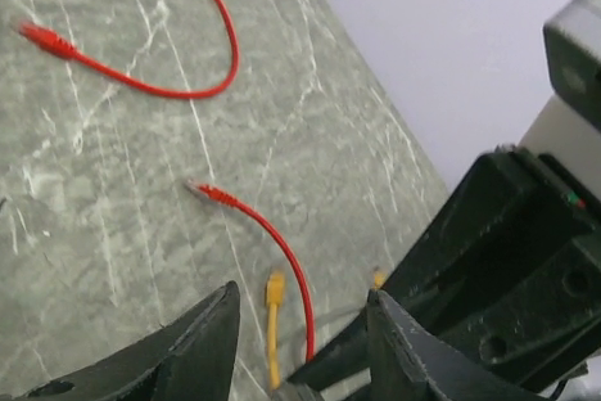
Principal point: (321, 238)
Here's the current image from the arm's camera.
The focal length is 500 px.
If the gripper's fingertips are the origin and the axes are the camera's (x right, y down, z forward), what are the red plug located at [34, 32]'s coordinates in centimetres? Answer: -19.7, -16.3, 20.2
